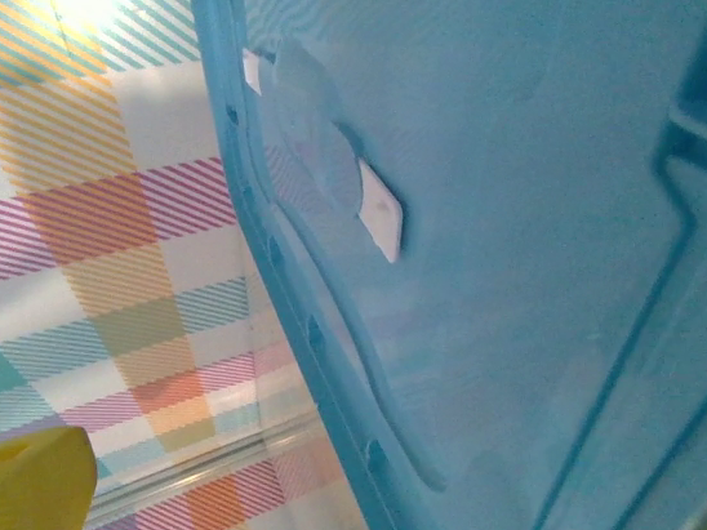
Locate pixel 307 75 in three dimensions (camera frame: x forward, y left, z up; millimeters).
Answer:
(190, 17, 72)

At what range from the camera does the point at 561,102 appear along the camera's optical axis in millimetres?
92

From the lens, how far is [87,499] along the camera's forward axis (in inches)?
3.59

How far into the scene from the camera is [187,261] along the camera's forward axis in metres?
0.501

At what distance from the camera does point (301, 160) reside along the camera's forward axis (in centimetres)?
22.7

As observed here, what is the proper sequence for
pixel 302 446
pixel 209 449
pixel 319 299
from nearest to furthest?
pixel 319 299, pixel 302 446, pixel 209 449

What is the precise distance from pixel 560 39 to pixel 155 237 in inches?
16.97

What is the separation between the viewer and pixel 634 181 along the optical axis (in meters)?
0.083

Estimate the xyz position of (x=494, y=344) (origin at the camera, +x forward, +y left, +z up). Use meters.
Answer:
(0.132, -0.036, -0.021)

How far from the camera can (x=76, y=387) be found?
23.13 inches

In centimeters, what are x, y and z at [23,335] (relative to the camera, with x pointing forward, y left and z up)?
(48.2, 32.4, -7.0)

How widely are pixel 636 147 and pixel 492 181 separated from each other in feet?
0.120

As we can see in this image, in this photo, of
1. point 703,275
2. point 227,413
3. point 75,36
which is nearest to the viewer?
point 703,275

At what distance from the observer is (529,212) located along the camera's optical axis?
0.351 ft

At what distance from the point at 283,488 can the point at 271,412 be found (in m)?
0.267

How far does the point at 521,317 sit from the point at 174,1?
303mm

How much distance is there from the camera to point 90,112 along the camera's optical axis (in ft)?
1.123

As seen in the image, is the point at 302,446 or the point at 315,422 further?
the point at 302,446

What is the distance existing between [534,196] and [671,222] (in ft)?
0.095

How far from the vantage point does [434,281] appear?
0.152 metres

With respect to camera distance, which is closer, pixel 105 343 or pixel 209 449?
pixel 105 343

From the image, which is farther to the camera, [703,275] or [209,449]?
[209,449]

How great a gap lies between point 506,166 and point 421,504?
143 mm
